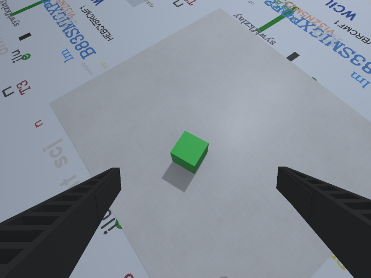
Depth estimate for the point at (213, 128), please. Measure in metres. approximately 0.270 m
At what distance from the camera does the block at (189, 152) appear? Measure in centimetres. approximately 22.6 cm
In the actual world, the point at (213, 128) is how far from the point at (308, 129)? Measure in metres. approximately 0.118 m
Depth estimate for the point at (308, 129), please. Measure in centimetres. approximately 26.5 cm
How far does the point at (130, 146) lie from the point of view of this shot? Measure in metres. approximately 0.264 m
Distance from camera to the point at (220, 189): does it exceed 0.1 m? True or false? true
